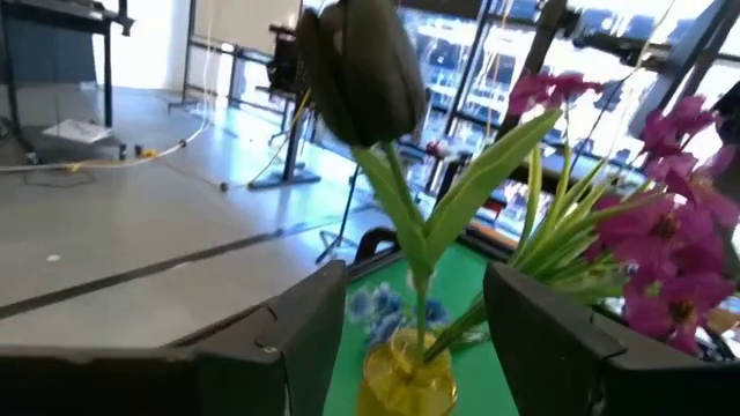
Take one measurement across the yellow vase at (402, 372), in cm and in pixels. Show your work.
True size ≈ 6.5 cm
Edge pixels: (363, 372), (451, 372)
Size in pixels = 451 − 363 = 88 px
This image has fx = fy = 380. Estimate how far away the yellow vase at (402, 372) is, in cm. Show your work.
Distance = focal length × true size ÷ size in pixels = 380 × 6.5 ÷ 88 = 28.1 cm
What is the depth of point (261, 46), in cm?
364.8
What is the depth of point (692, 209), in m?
0.19
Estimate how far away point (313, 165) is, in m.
3.66
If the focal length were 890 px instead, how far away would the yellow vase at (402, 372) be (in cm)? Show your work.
Distance = focal length × true size ÷ size in pixels = 890 × 6.5 ÷ 88 = 65.7 cm
